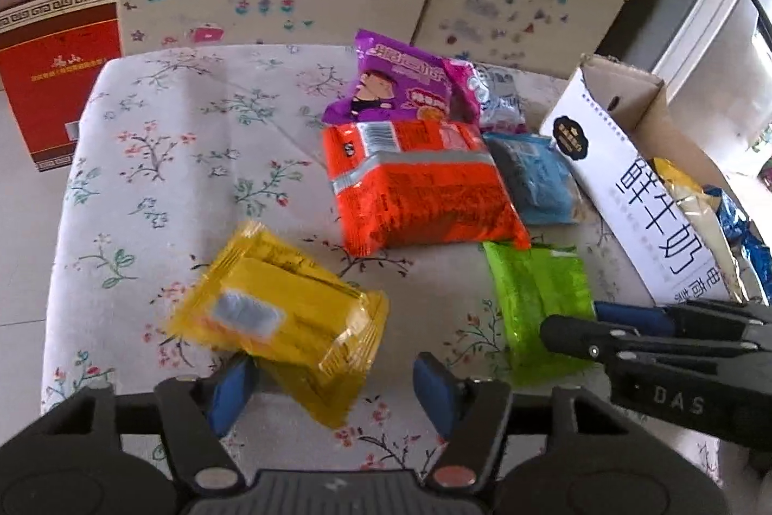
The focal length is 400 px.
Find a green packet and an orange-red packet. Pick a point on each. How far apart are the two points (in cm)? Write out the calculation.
Green packet: pixel (540, 280), depth ≈ 20.1 cm
Orange-red packet: pixel (414, 182), depth ≈ 20.0 cm
Offset across the image ≈ 8.8 cm
Depth offset = 20.1 − 20.0 = 0.1 cm
Distance = √(offset across the image² + depth offset²) = √(8.8² + 0.1²) = 8.8 cm
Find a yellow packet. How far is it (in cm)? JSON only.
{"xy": [263, 300], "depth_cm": 15.5}
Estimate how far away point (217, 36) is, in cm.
29.2
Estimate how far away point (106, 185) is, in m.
0.20
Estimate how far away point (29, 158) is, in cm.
52.7
